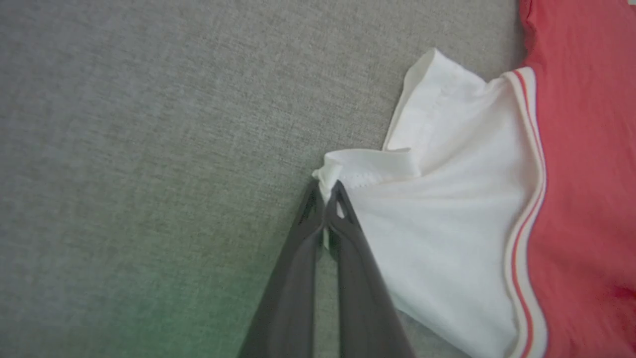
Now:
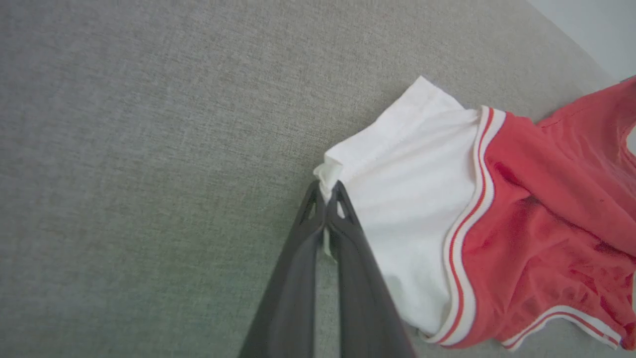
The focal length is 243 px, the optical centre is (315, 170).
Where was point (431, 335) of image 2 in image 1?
out of view
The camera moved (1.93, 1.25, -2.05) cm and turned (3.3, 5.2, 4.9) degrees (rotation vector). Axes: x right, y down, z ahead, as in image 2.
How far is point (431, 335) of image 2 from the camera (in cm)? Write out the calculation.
Match in image 1: out of view, so can't triangulate
Estimated depth ≈ 12.7 cm
